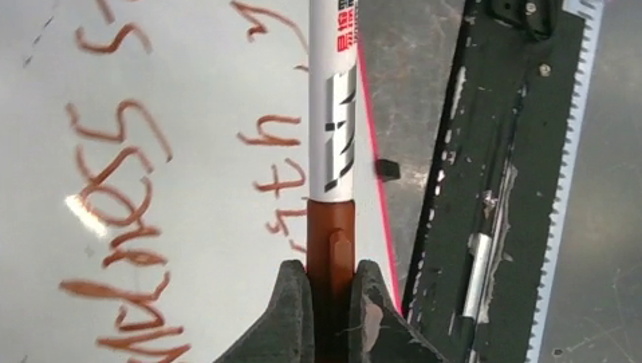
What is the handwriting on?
The handwriting is on a white board.
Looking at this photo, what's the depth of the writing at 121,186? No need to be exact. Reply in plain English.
Around 24 cm.
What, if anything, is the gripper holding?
The gripper is holding a marker by its reddish-brown cap.
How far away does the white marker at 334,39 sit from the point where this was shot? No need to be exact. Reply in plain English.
Approximately 12 cm.
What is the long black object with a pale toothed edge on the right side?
A black rail or strip with a toothed edge
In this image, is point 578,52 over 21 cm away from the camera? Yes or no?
Yes.
